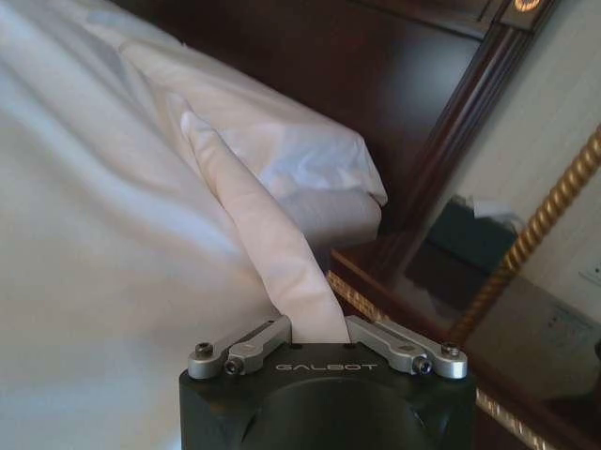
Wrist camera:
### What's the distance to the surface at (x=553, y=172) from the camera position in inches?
29.4 inches.

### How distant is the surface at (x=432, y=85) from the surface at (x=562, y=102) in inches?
9.9 inches.

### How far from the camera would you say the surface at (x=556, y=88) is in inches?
28.7 inches.

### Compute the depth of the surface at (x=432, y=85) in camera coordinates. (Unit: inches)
30.8 inches.

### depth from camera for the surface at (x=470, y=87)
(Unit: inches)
28.6 inches.

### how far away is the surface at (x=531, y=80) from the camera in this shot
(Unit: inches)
29.6 inches.

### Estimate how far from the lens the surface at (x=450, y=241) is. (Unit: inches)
28.9 inches.

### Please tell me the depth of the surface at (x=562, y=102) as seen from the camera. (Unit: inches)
28.5 inches.

